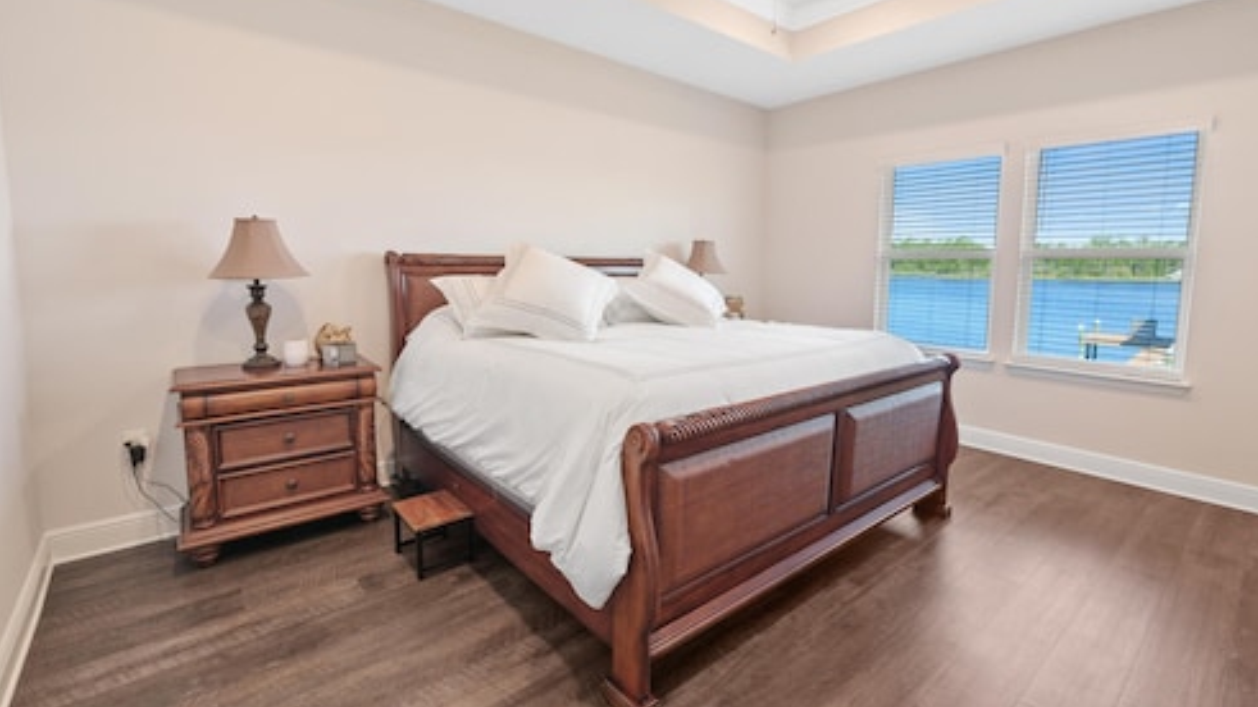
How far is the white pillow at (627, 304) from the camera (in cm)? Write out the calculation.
Opposite edges: (603, 320), (657, 320)
Physical size ≈ 32.6 cm
Size in pixels = 657 − 603 = 54 px
Focal length ≈ 580 px
Depth = focal length × physical size ÷ size in pixels = 580 × 32.6 ÷ 54 = 350.1 cm
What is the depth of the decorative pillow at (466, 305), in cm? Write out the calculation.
Opposite edges: (430, 281), (494, 281)
Physical size ≈ 34.0 cm
Size in pixels = 494 − 430 = 64 px
Depth = focal length × physical size ÷ size in pixels = 580 × 34.0 ÷ 64 = 308.1 cm
